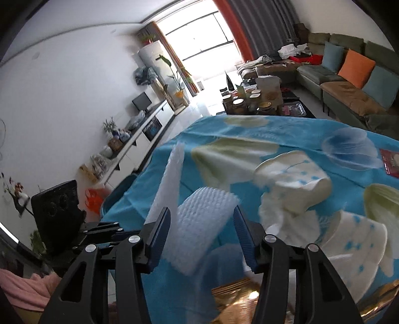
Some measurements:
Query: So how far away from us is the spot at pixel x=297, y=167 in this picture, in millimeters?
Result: approximately 153 millimeters
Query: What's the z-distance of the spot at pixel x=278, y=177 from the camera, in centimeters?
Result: approximately 15.4 centimeters
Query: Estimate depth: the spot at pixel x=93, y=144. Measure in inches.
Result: approximately 62.1 inches
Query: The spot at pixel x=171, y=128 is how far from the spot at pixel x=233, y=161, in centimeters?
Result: approximately 244.1 centimeters
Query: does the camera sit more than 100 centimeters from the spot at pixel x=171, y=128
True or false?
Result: true
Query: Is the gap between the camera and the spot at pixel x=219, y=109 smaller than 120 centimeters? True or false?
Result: false
